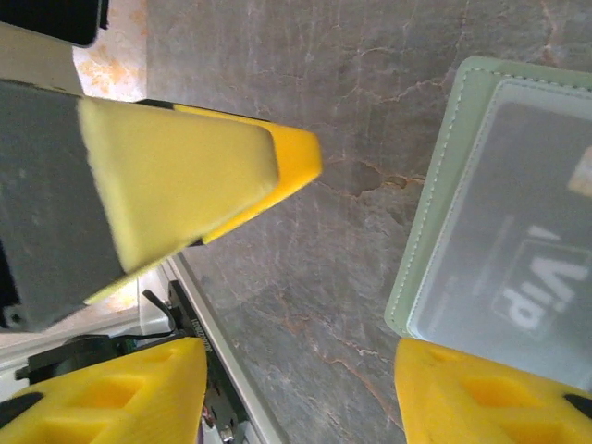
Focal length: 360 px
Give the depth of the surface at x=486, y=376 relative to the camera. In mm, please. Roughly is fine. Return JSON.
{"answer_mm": 70}
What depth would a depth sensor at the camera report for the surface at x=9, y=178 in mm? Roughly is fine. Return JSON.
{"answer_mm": 73}
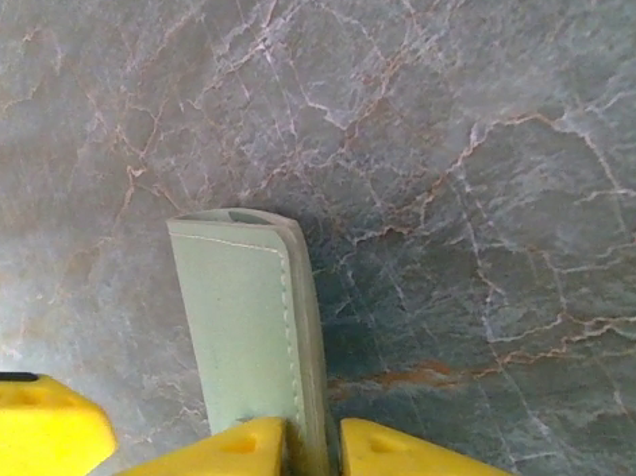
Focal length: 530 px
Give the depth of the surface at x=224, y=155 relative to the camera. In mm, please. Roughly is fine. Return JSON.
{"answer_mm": 146}
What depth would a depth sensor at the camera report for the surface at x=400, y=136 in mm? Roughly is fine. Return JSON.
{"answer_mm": 103}
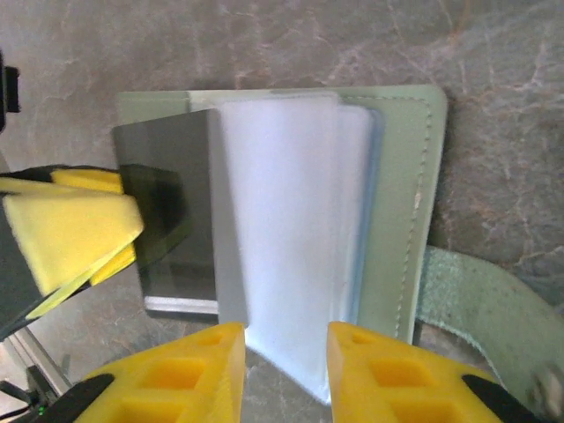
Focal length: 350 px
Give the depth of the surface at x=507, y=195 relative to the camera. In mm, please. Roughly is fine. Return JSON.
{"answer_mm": 81}
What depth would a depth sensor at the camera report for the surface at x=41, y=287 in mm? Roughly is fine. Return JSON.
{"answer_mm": 113}
